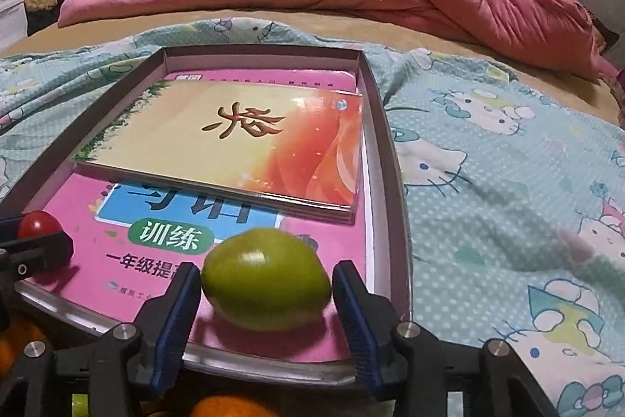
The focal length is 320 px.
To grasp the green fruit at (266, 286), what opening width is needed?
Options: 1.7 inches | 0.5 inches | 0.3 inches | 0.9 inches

1.7 inches

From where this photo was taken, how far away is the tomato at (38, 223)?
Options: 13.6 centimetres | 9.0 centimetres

13.6 centimetres

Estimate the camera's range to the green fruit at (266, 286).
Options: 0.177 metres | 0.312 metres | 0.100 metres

0.100 metres

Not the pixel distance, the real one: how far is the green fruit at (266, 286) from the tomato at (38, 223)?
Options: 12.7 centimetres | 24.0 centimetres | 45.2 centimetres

12.7 centimetres

